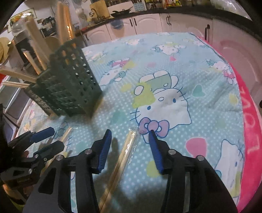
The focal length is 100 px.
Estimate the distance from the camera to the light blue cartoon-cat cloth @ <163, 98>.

around 14.5 cm

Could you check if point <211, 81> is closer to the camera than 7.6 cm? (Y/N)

N

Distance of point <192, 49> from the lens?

around 23.3 cm

